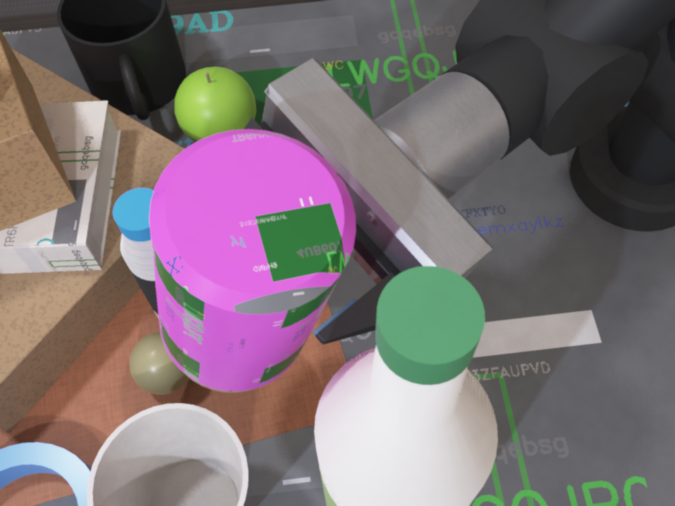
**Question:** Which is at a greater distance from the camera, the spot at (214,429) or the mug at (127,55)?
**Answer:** the mug at (127,55)

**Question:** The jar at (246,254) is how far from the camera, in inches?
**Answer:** 10.7in

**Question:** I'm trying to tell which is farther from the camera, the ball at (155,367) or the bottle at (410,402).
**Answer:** the ball

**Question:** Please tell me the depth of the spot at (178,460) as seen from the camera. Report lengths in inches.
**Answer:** 18.6in

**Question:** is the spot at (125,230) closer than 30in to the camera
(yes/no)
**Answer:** yes

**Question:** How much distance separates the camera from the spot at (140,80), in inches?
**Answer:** 23.5in

